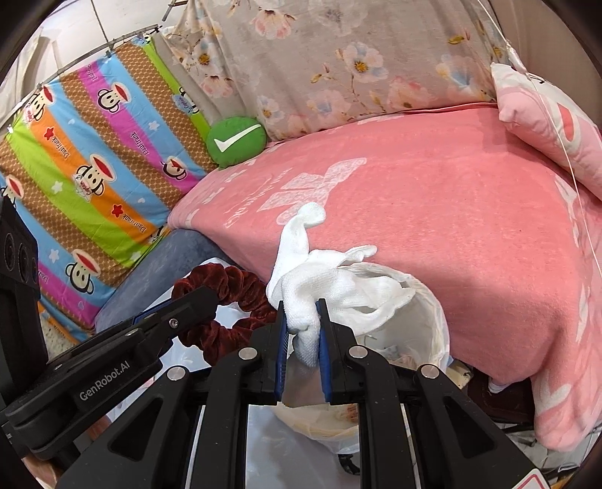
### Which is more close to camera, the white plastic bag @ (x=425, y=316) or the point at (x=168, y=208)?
the white plastic bag @ (x=425, y=316)

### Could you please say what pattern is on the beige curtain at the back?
A floral pattern

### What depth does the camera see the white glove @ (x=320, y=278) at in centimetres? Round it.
about 12 centimeters

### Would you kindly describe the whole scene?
A black robotic gripper is in the foreground, with a white fabric item at its fingertips and a lined bin just beyond. Behind them is what looks like a bed with a pink cover and a pink pillow, next to a floral curtain. A colourful striped fabric with cartoon faces hangs on the left, near a round green object with a white check mark.

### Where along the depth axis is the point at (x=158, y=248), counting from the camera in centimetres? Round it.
about 102 centimeters

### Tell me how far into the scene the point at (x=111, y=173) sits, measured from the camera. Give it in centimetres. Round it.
about 78 centimeters

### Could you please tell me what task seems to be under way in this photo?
The gripper seems to be holding a white fabric item over a lined bin, either putting it in or taking it out.

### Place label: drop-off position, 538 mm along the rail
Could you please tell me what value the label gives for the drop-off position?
538 mm

